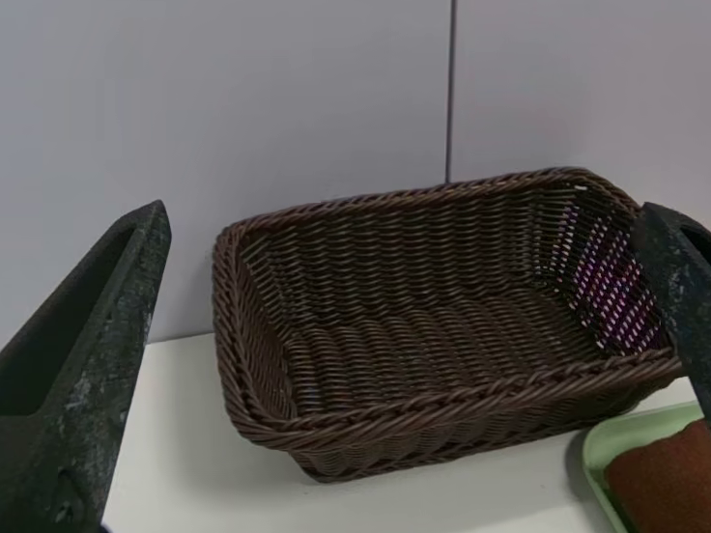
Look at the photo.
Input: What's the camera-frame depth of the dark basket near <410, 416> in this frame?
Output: 0.325 m
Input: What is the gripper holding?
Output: Nothing; it's empty.
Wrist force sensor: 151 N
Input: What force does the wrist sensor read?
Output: 151 N
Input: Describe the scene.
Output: A dark brown woven basket sits empty on a white surface in front of a pale grey wall. At the lower right is part of a light green tray with a reddish-brown item in it. Two dark gripper fingers show at the left and right edges.
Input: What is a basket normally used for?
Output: It is used for holding, storing or carrying things.
